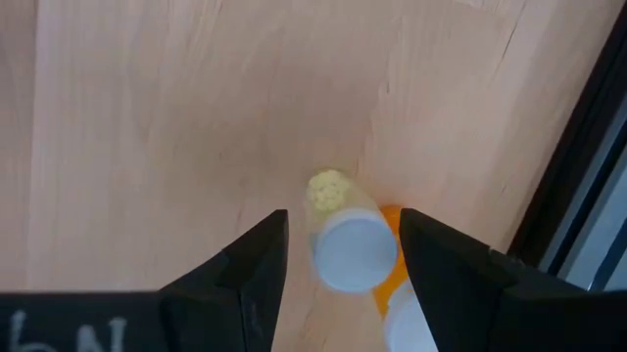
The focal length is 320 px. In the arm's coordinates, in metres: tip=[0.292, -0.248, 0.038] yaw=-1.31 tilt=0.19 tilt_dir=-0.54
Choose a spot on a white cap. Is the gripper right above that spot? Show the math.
White cap: at (356, 248)
Spot straight below the gripper: (343, 227)
Gap right in the image ≈ 0.002 m
Gap up in the image ≈ -0.004 m
Image right, in the arm's axes = (cos(yaw), sin(yaw)) = (cos(-1.31), sin(-1.31)) = (0.258, -0.966)
Image up, in the arm's axes = (-sin(yaw), cos(yaw)) = (0.966, 0.258)
Move = gap right × image right + gap up × image up = 0.002 × (0.258, -0.966) + (-0.004) × (0.966, 0.258) = (-0.003, -0.003) m
New position = tip + move = (0.292, -0.248) + (-0.003, -0.003) = (0.289, -0.251) m
Length of the move = √((-0.003)² + (-0.003)²) = 0.004 m
Lined up (within 0.02 m)? 0.004 < 0.02, so yes
